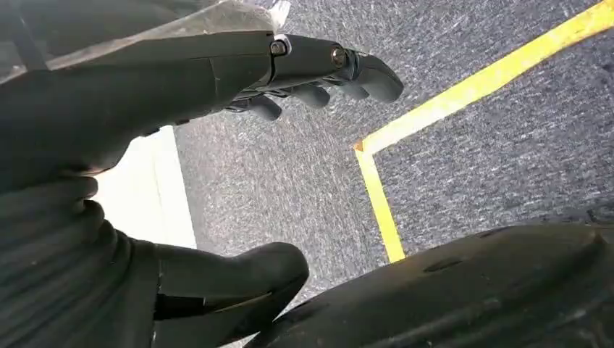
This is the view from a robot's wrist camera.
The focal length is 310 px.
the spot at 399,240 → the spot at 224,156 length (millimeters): 717
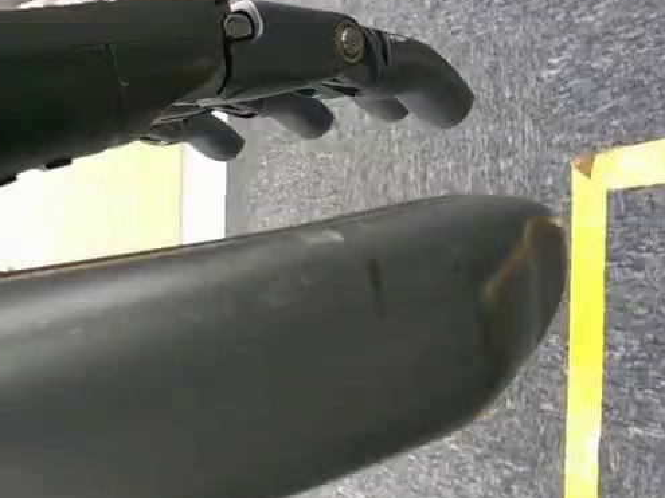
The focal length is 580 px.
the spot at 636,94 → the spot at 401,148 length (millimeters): 348
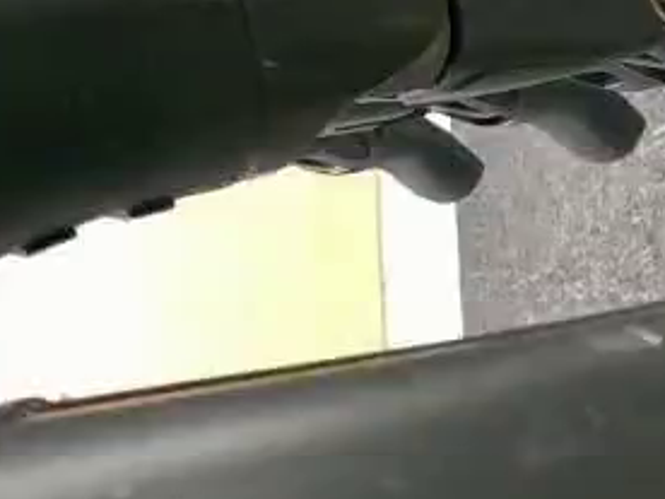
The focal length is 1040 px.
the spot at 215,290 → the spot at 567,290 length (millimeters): 485
